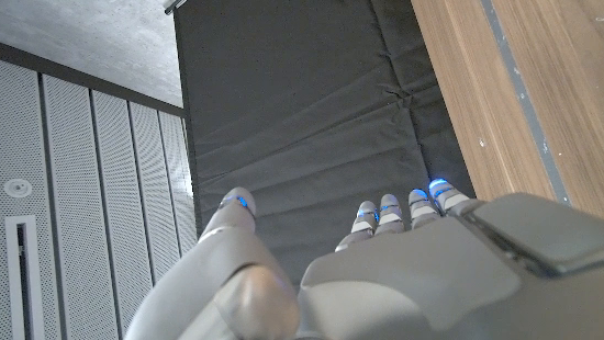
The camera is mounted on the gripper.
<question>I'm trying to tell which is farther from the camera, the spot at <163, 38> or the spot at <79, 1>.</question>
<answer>the spot at <163, 38></answer>
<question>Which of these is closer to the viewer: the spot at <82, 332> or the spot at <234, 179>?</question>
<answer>the spot at <234, 179></answer>
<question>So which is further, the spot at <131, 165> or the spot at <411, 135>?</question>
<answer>the spot at <131, 165></answer>
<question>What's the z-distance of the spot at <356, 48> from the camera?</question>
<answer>0.678 m</answer>
